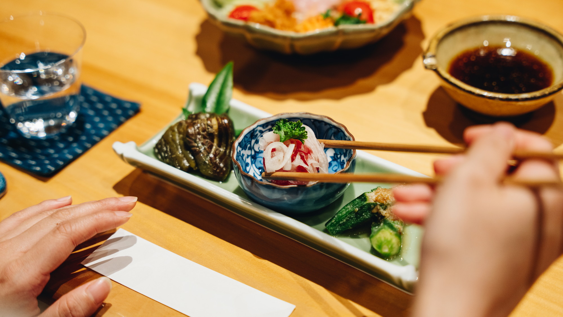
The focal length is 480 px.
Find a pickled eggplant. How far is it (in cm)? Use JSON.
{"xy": [199, 145], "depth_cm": 35.3}
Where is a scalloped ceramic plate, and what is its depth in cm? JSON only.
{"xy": [284, 223], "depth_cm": 30.2}
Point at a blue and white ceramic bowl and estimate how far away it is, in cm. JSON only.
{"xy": [291, 192], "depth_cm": 29.6}
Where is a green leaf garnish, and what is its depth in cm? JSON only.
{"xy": [219, 92], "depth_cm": 40.0}
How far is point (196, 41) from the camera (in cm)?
52.9
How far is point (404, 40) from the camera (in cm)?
50.4
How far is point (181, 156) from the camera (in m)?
0.354
